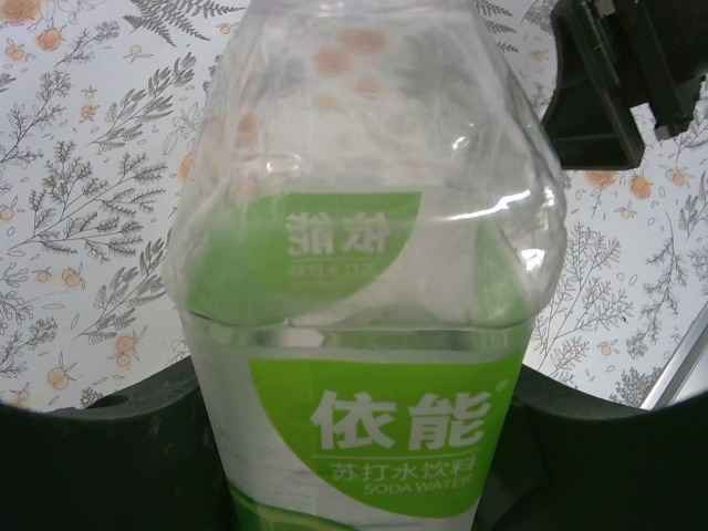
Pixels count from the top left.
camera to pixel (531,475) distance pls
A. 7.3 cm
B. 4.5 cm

A. 7.3 cm

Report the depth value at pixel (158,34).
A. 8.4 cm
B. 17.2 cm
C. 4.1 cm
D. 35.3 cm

D. 35.3 cm

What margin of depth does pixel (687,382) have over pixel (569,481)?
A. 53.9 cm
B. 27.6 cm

B. 27.6 cm

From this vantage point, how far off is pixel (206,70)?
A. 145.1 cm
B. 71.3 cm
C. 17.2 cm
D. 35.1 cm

D. 35.1 cm

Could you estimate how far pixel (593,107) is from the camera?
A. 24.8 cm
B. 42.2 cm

A. 24.8 cm

